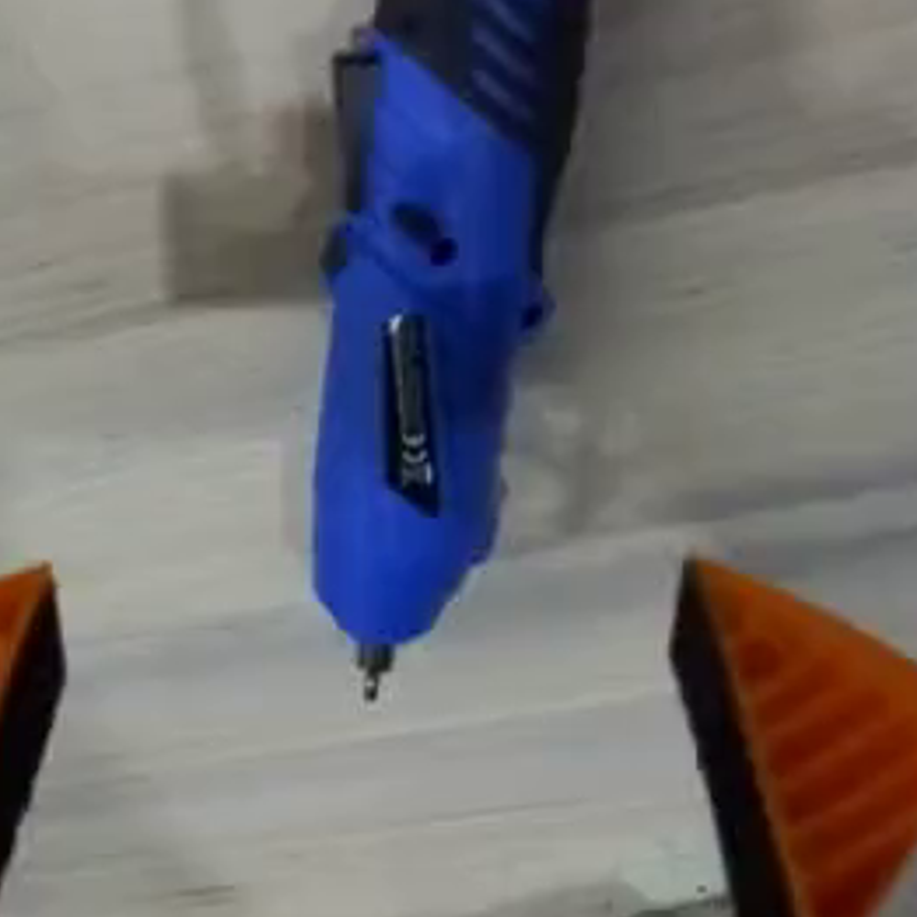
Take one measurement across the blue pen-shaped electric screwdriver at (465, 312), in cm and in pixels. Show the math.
Physical size ≈ 5.0 cm
Edges: (335, 296), (540, 322)
Size in pixels = √((540 - 335)² + (322 - 296)²) = 207 px
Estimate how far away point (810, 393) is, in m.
0.339
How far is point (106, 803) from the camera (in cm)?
42.2
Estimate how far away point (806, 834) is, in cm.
17.7
